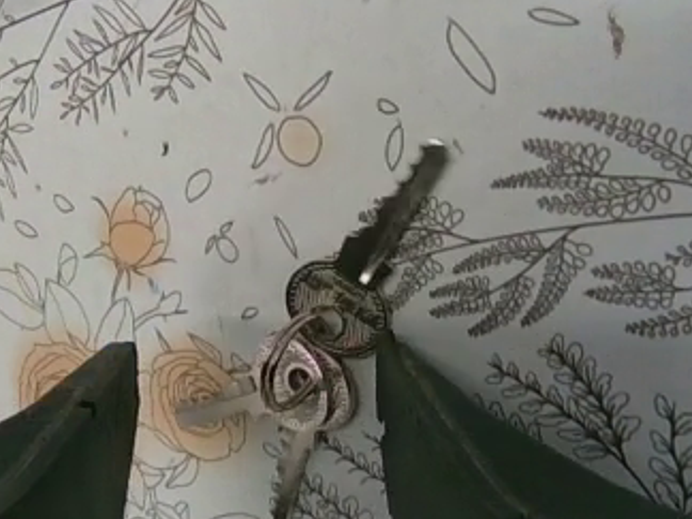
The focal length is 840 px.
Input: In this image, how far are the gripper's fingertips from the key at (342, 289)? Reply in plain English.
Output: The fingertips are 0.02 m from the key at (342, 289).
